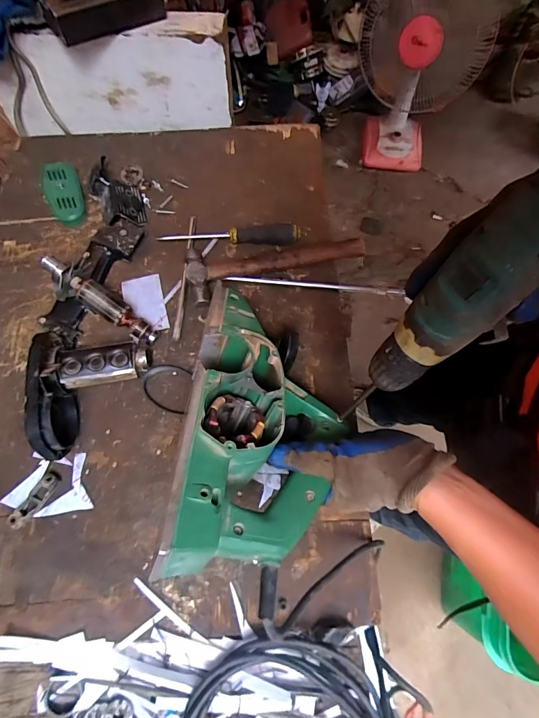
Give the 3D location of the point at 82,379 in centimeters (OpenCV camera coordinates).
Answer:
(-21.0, 2.3, 43.5)

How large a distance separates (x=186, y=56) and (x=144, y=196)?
204 millimetres

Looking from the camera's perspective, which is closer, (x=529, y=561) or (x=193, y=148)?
(x=529, y=561)

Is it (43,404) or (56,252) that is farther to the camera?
(56,252)

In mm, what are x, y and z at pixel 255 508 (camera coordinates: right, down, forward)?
(-15, 163, 424)

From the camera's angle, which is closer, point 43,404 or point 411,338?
point 411,338

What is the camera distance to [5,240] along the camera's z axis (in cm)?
54.1

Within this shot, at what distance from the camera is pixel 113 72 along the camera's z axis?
22.51 inches

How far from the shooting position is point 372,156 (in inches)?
63.67

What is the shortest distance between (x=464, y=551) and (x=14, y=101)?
837mm

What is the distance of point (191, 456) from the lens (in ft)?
0.973

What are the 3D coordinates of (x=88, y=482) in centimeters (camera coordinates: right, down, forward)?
(-20.2, 13.8, 43.1)

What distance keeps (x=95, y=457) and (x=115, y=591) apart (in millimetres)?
139

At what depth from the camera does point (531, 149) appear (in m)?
1.637

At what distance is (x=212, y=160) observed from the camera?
0.584 meters

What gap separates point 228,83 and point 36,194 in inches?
13.04

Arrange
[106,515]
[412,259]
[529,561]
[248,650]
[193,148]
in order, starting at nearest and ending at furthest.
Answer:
[529,561] < [248,650] < [106,515] < [193,148] < [412,259]

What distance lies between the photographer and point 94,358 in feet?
1.436

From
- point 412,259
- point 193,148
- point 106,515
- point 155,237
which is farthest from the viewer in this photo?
point 412,259

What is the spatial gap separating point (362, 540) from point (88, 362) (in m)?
0.360

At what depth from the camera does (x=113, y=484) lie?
430 millimetres

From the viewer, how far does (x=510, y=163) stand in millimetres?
1594

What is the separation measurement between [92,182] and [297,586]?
1.892ft
